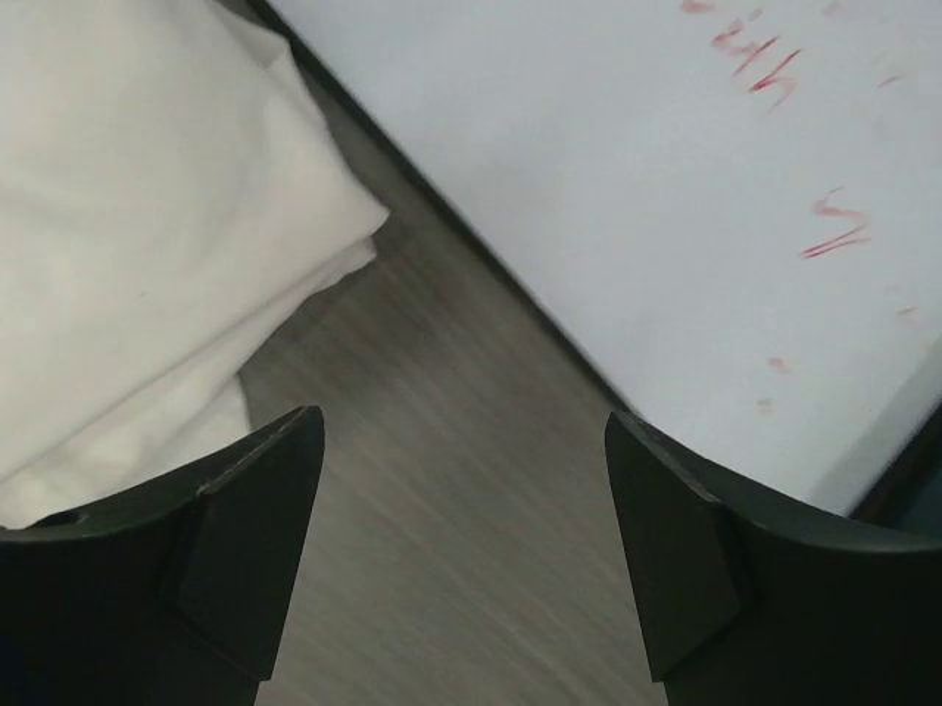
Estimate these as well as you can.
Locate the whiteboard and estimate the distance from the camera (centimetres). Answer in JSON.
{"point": [633, 163], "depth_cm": 27}

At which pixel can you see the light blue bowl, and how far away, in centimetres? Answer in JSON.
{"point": null, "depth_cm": null}

